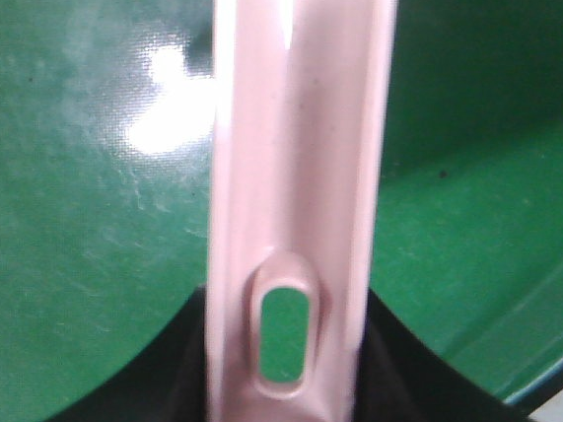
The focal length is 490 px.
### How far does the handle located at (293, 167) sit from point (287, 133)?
~0.008 metres.

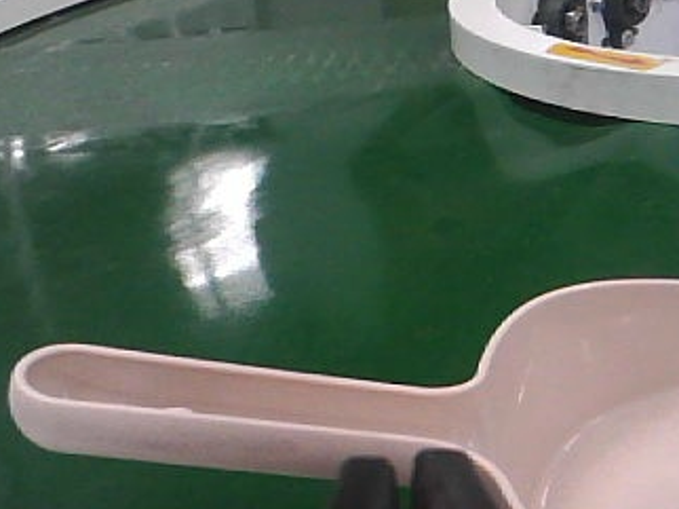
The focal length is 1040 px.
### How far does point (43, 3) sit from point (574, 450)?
~0.968 metres.

